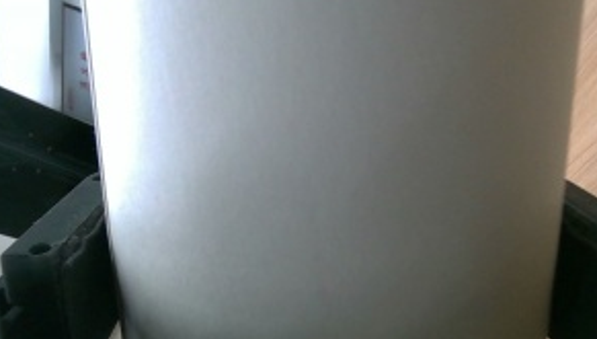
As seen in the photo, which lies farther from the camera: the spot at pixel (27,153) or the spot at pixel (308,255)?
The spot at pixel (27,153).
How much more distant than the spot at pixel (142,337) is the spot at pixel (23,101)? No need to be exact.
158 centimetres.
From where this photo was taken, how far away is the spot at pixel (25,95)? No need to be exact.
179 centimetres.
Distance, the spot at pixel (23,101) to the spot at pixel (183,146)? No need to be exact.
192 centimetres.
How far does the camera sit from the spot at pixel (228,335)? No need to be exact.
6 centimetres.
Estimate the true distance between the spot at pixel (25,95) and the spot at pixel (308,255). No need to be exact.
210 centimetres.
